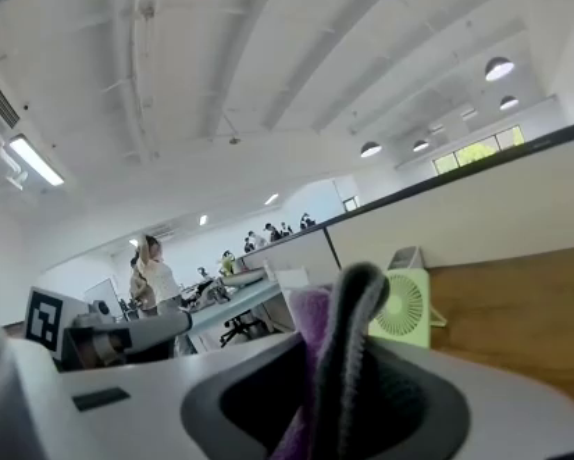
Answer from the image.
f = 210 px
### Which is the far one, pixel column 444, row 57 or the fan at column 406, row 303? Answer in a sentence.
Checking pixel column 444, row 57 against the fan at column 406, row 303, the farther from the camera turns out to be pixel column 444, row 57.

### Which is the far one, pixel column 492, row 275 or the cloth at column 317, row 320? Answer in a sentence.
Checking pixel column 492, row 275 against the cloth at column 317, row 320, the farther from the camera turns out to be pixel column 492, row 275.

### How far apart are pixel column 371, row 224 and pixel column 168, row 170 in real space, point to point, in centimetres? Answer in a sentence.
Pixel column 371, row 224 and pixel column 168, row 170 sit about 438.7 cm from each other.

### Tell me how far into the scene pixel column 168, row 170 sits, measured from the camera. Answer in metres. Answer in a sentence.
The camera is separated from pixel column 168, row 170 by 4.015 m.

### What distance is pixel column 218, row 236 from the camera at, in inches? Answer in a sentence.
The camera is separated from pixel column 218, row 236 by 217.5 in.

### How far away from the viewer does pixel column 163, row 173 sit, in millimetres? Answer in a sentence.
The distance between the lens and pixel column 163, row 173 is 3975 mm.

